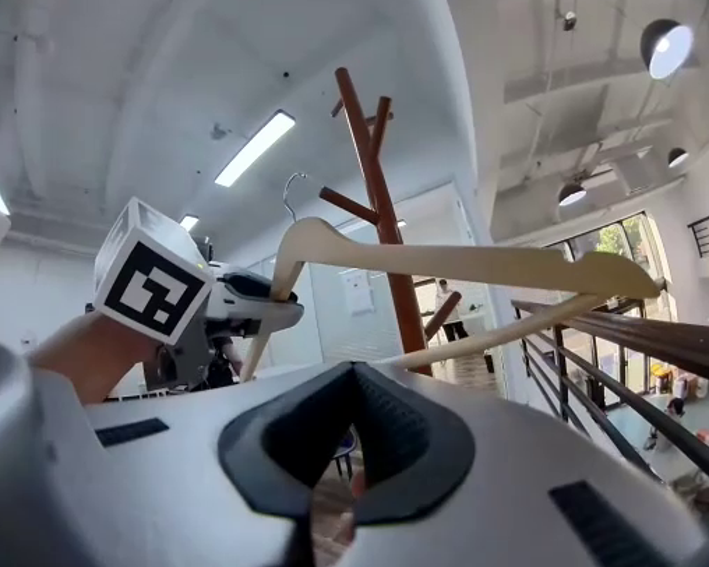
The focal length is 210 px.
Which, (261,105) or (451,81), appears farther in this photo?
(261,105)

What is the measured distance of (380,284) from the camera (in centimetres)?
238.1

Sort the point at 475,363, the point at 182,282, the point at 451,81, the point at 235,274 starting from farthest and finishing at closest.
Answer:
the point at 475,363 > the point at 451,81 > the point at 235,274 > the point at 182,282

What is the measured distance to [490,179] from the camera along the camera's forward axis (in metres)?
1.630

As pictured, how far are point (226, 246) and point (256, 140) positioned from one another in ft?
11.084

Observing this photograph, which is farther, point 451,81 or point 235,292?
point 451,81

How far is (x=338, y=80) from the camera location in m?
0.353

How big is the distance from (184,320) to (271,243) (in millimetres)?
3581

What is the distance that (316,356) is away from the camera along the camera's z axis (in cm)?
281.7

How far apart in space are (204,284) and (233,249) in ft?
15.509

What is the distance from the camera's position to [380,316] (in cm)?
237.8

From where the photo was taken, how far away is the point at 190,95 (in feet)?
4.886

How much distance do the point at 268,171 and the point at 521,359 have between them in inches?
161.85

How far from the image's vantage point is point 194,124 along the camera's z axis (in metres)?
1.878

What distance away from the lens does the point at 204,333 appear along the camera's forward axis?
0.158 metres

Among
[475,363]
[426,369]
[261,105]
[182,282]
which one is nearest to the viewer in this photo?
[182,282]

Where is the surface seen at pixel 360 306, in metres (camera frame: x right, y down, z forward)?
(0.074, 0.275, 2.496)

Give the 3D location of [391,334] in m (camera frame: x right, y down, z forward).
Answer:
(0.408, 0.569, 2.310)

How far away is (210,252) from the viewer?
0.185m

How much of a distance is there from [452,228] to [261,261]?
3.959 m

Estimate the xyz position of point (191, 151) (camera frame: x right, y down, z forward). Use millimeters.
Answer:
(-2403, -1866, 2260)

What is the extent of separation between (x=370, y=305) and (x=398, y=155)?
6.024ft

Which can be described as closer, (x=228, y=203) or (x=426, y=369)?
(x=426, y=369)
